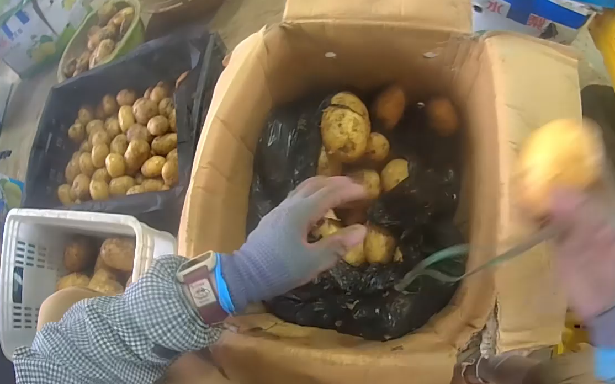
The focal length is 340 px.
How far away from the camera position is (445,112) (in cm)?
57.4

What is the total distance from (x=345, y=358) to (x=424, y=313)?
0.20 metres

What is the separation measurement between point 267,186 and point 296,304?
20.3cm

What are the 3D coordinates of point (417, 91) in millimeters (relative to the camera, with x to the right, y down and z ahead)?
(217, -207, 643)

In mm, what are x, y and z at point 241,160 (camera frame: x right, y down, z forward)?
(-106, -50, 539)

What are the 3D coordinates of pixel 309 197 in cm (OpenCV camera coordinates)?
(0.2, 0.5, 31.1)

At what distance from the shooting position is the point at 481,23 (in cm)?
56.0

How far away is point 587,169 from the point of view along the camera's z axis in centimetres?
17.4

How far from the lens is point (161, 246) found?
1.754 ft

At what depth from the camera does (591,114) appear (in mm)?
498

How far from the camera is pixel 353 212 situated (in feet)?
2.17

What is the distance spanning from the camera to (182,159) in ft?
1.82

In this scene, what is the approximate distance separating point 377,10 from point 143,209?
0.51 metres

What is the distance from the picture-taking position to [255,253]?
285mm

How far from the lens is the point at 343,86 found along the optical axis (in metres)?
0.62

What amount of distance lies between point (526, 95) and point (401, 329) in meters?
0.38

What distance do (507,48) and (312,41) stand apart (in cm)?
29.6
